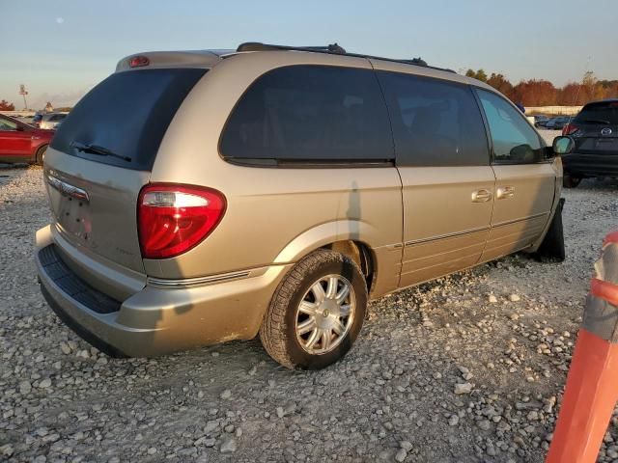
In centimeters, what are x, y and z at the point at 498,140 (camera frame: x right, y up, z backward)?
(156, 75, -368)

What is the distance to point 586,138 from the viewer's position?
27.5 feet

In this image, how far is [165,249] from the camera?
2.03 m

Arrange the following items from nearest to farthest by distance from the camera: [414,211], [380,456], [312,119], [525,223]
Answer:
[380,456] < [312,119] < [414,211] < [525,223]

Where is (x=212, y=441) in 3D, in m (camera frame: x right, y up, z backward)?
(-0.47, -1.02, -2.16)

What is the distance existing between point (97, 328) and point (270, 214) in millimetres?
1035

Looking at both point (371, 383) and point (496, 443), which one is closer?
point (496, 443)

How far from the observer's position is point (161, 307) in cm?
206

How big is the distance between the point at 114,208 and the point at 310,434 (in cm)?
146

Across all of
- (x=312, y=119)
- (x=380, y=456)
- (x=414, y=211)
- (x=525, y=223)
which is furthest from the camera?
(x=525, y=223)

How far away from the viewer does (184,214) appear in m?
2.00

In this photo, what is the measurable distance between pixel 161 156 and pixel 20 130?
1208 cm

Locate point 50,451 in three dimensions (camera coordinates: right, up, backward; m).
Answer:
(-1.20, -1.02, -2.07)

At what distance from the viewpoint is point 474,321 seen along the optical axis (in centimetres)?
339

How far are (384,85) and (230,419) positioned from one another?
7.22ft

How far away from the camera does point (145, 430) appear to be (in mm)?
2225

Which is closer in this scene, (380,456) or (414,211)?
(380,456)

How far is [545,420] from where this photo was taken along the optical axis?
2.33 metres

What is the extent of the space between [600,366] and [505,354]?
1777 mm

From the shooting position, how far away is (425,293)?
12.6 ft

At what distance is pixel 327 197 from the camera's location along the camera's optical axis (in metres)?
2.46

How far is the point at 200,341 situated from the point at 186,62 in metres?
1.45

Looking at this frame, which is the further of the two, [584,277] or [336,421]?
[584,277]
